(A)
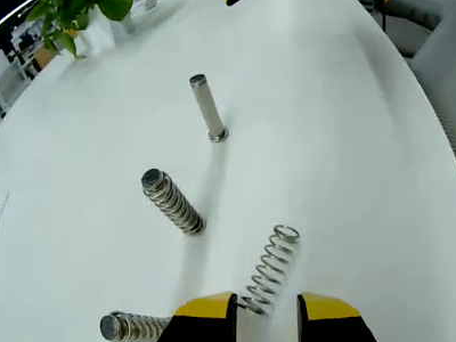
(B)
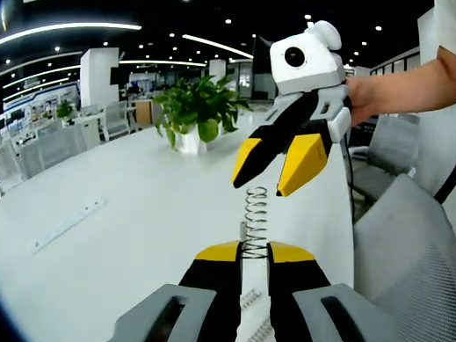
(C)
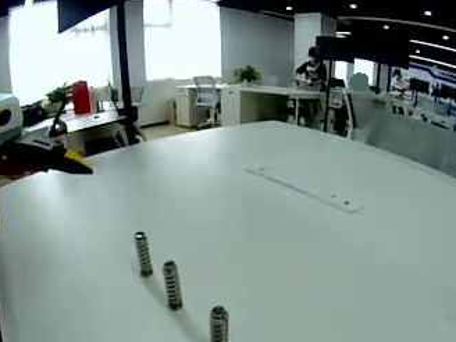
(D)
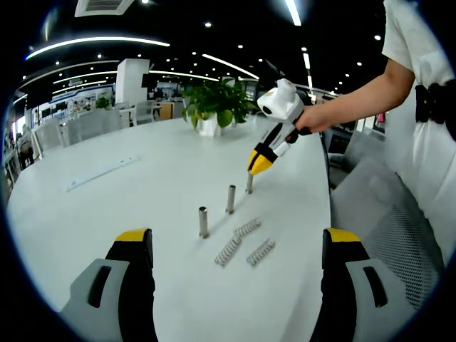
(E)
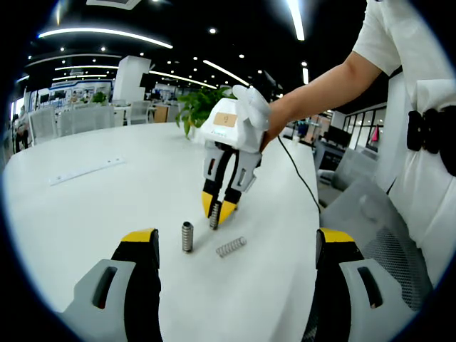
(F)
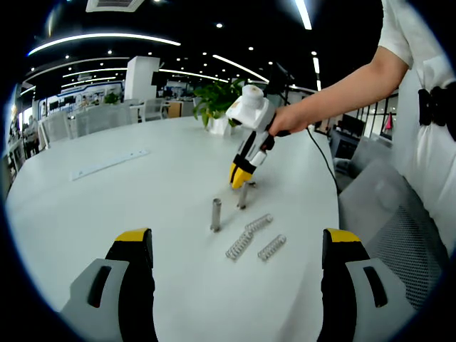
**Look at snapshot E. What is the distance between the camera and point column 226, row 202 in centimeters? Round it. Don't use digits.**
Twenty-three centimetres

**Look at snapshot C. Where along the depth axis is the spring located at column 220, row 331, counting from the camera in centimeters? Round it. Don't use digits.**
Twenty-two centimetres

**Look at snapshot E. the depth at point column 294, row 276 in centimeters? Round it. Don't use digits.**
Eighteen centimetres

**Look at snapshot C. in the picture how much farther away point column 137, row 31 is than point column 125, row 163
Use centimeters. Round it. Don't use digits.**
Three hundred forty-seven centimetres

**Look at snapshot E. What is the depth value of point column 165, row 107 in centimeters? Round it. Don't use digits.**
Four hundred nine centimetres

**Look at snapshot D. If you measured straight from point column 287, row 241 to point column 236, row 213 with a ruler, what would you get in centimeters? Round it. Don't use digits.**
Eleven centimetres

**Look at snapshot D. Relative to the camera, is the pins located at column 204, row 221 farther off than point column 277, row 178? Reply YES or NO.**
NO

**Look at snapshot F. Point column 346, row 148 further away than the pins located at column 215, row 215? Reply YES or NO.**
YES

